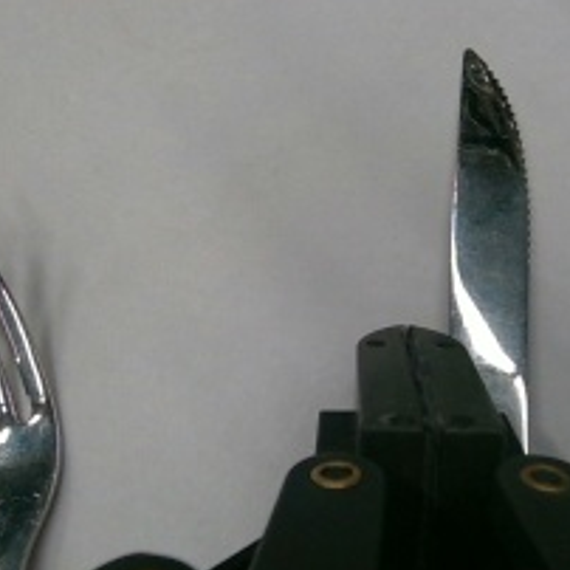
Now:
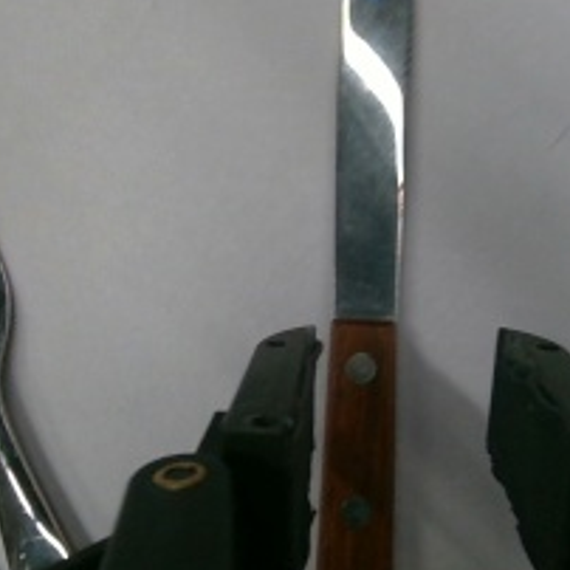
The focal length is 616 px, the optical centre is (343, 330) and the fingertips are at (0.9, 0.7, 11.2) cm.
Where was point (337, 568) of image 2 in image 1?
out of view
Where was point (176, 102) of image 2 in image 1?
[287, 267]
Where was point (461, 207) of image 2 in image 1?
out of view
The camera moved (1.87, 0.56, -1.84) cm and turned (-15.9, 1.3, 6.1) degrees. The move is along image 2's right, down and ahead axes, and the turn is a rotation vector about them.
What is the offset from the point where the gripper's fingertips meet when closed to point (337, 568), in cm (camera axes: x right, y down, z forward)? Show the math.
Match in image 1: out of view, so can't triangulate
Depth ≈ 11.6 cm
Right of the camera = (x - centre x) · depth / focal length = (337 - 343) · 11.6 / 616 = -0.1 cm
Down from the camera = (y - centre y) · depth / focal length = (568 - 330) · 11.6 / 616 = 4.5 cm
Offset = (right, down, depth) - fingertips = (-0.1, 4.5, 11.6) - (0.9, 0.7, 11.2) = (-1.0, 3.8, 0.4) cm
If I closed now, would that point be between the fingertips? no
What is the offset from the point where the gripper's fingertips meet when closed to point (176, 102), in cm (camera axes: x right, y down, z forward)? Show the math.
Match in image 1: (287, 267)
Lens distortion: small
With the camera's turn undone = (287, 267) rotated by (15.9, -1.3, -6.1) degrees = (252, 92)
Shift in x = 252 - 176 = 76 px
Pixels from centre = 252 - 343 = -91 px
Depth = (focal length · move right - pixels from centre · move ahead) / shift = (616 · 1.87 - (-91) · (-1.84)) / 76 = (1151.92 - 167.44) / 76 = 984.48 / 76 = 13.0 cm
Right of the camera = (x - centre x) · depth / focal length = (176 - 343) · 13.0 / 616 = -3.5 cm
Down from the camera = (y - centre y) · depth / focal length = (102 - 330) · 13.0 / 616 = -4.8 cm
Offset = (right, down, depth) - fingertips = (-3.5, -4.8, 13.0) - (0.9, 0.7, 11.2) = (-4.4, -5.5, 1.8) cm
If I closed now, would that point be between the fingertips? no
